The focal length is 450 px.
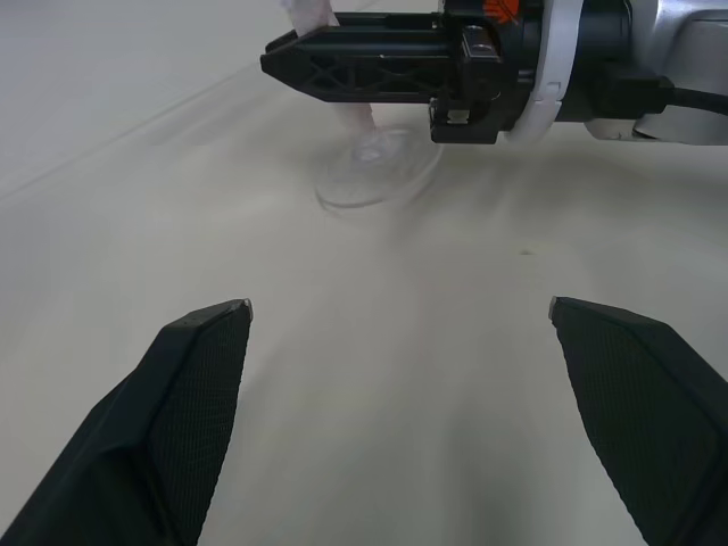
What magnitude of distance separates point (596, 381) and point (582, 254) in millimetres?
127

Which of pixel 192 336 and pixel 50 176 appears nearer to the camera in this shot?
pixel 192 336

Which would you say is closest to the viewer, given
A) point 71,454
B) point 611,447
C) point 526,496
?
point 71,454

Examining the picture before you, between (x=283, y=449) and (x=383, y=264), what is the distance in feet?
0.290

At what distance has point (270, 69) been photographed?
16.8 cm

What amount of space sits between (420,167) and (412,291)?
0.082 m

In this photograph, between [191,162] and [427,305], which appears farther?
[191,162]

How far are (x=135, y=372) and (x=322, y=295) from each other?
118 millimetres

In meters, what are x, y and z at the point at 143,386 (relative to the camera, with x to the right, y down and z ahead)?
(-0.033, 0.016, 0.064)

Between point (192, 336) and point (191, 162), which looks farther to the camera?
point (191, 162)

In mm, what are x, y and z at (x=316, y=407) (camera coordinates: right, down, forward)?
(-17, 44, 151)

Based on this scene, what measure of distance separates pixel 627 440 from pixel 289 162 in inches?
8.12

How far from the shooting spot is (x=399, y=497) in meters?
0.133

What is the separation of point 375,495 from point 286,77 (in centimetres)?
14.8

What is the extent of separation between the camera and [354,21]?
0.166 meters

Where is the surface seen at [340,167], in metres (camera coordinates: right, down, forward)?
(-0.015, -0.057, 0.236)

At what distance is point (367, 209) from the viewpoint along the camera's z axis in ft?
0.711

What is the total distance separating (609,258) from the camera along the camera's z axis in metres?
0.195

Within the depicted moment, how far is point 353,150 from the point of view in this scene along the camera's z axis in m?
0.245

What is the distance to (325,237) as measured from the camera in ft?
0.675

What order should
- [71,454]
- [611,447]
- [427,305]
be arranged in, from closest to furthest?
[71,454]
[611,447]
[427,305]

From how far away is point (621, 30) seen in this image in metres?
0.149

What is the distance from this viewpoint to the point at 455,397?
0.153 metres
